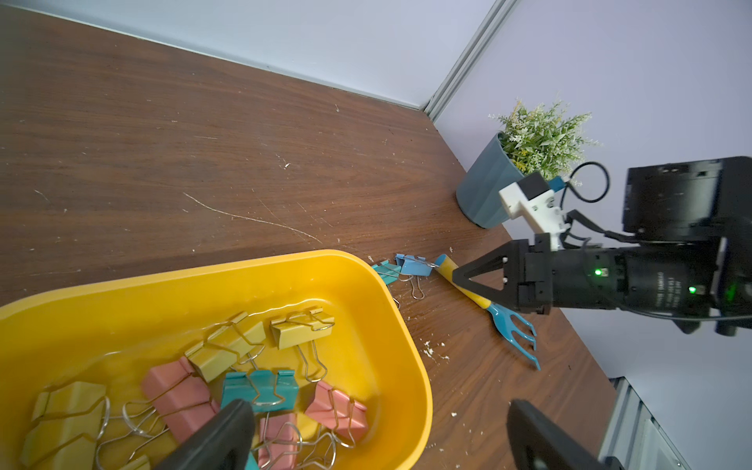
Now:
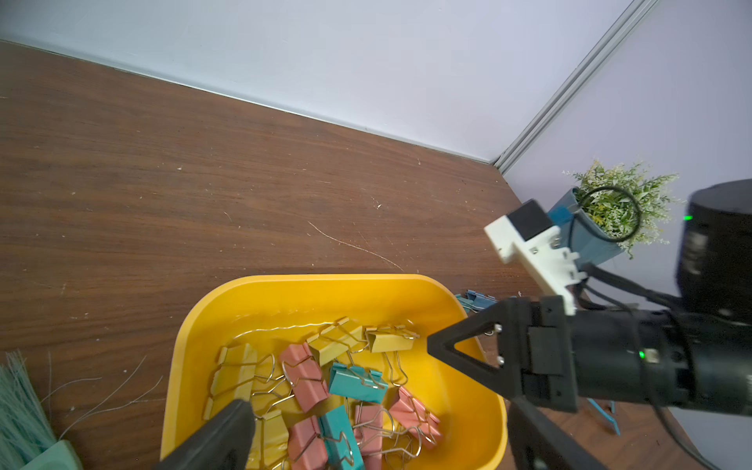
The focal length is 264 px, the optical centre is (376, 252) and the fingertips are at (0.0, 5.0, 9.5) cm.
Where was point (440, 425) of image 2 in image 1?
[366, 413]
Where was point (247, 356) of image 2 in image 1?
[77, 402]
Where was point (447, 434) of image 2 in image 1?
[374, 421]
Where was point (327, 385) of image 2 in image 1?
[216, 405]
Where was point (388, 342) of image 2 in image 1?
[300, 334]
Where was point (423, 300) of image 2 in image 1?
[340, 277]
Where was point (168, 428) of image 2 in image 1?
out of view
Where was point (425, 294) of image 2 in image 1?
[341, 271]
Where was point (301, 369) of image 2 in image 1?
[171, 398]
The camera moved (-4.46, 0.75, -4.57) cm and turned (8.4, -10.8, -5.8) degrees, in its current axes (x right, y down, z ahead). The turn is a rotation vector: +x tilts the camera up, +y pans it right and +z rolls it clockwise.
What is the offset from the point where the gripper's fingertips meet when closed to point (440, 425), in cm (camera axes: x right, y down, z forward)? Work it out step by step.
In image 1: (366, 413)
Lens distortion: small
Without the rotation = (366, 413) rotated by (-8.4, 10.8, 5.8) degrees = (397, 473)
Disparity in y = 473 - 425 = 48 px
Pixels from centre = 473 - 252 = 221 px
Depth = (focal length · move down - pixels from centre · move ahead) / disparity = (264 · 0.75 - 221 · (-4.57)) / 48 = (198 - (-1009.97)) / 48 = 1207.97 / 48 = 25.2 cm
Right of the camera ≈ 6.1 cm
Down from the camera ≈ 15.4 cm
From the fingertips = (right, down, depth) - fingertips = (6.1, 15.4, 25.2) - (0.0, 5.0, 9.5) = (6.1, 10.4, 15.7) cm
Would the fingertips close on that exact spot? no
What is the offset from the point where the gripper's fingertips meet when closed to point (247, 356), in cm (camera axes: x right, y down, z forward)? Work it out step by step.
In image 1: (77, 402)
Lens distortion: small
Without the rotation = (77, 402) rotated by (-8.4, 10.8, 5.8) degrees = (141, 398)
Disparity in x = 141 - 247 = -106 px
Pixels from centre = 141 - 376 = -235 px
Depth = (focal length · move right - pixels from centre · move ahead) / disparity = (264 · (-4.46) - (-235) · (-4.57)) / (-106) = (-1177.44 - 1073.95) / (-106) = -2251.39 / (-106) = 21.2 cm
Right of the camera ≈ -10.3 cm
Down from the camera ≈ 7.8 cm
From the fingertips = (right, down, depth) - fingertips = (-10.3, 7.8, 21.2) - (0.0, 5.0, 9.5) = (-10.3, 2.8, 11.7) cm
Would the fingertips close on that exact spot? no
